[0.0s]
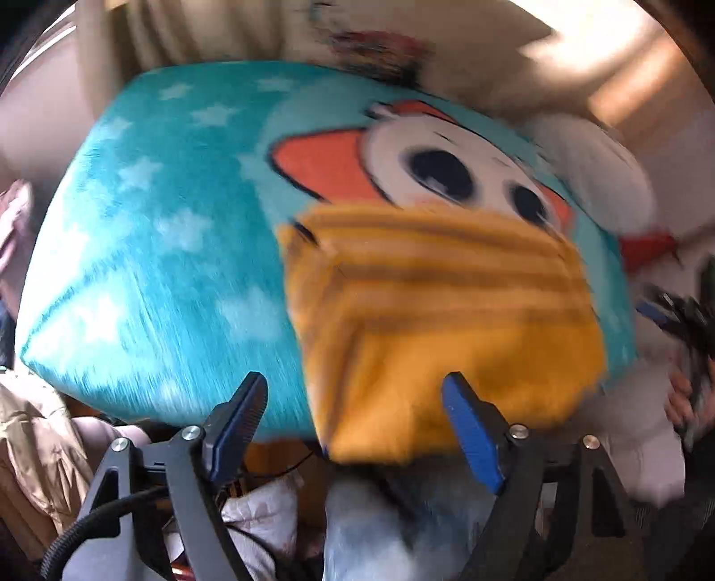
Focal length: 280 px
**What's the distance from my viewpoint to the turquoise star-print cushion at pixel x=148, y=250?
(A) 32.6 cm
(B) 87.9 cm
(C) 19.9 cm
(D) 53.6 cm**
(C) 19.9 cm

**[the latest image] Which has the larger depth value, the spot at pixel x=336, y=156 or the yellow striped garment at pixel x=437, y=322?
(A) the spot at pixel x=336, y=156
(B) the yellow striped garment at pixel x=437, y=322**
(A) the spot at pixel x=336, y=156

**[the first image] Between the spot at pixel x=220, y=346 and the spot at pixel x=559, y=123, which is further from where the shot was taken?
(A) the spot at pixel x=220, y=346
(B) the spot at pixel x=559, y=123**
(B) the spot at pixel x=559, y=123

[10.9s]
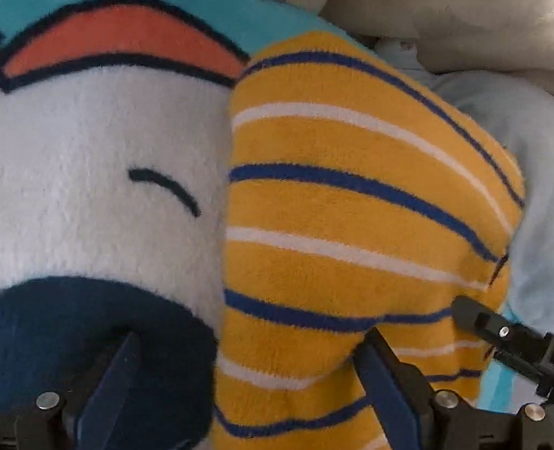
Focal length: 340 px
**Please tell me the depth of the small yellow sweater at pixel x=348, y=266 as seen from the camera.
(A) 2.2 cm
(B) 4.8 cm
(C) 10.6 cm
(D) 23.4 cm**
(C) 10.6 cm

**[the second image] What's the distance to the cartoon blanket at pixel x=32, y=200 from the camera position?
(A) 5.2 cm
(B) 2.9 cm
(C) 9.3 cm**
(C) 9.3 cm

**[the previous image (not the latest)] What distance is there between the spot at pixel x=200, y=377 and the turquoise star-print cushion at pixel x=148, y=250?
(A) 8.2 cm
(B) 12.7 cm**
(B) 12.7 cm

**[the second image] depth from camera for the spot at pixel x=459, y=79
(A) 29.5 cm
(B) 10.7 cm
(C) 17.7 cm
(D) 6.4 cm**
(A) 29.5 cm

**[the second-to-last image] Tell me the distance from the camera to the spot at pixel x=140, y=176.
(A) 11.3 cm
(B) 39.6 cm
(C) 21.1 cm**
(C) 21.1 cm

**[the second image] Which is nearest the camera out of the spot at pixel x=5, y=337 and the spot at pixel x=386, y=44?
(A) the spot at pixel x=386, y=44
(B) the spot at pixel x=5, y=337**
(B) the spot at pixel x=5, y=337

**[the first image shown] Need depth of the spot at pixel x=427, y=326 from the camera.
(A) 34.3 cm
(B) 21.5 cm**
(B) 21.5 cm

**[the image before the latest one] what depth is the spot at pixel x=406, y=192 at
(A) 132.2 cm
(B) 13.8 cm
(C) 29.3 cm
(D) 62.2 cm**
(C) 29.3 cm

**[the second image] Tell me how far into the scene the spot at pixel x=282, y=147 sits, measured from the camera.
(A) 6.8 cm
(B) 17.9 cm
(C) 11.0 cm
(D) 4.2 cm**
(C) 11.0 cm

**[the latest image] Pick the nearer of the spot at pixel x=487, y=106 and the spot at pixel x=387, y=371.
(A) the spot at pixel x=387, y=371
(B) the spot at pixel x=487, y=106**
(A) the spot at pixel x=387, y=371

